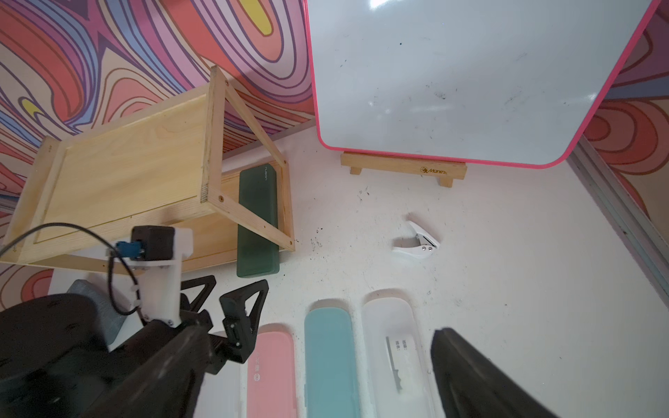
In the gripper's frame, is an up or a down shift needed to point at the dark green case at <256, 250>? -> down
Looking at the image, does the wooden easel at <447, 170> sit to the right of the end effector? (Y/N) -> Y
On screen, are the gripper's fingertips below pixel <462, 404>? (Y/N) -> N
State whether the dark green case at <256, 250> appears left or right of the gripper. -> left
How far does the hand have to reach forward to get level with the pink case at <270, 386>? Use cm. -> 14.3 centimeters
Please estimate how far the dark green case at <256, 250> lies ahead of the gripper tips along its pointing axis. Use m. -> 0.266 meters
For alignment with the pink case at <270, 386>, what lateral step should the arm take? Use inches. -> left by 3.2 inches
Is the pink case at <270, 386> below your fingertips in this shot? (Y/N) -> Y
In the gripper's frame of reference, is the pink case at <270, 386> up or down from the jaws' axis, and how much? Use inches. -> down by 11.8 inches
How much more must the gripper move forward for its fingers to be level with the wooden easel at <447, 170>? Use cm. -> 27.7 centimeters
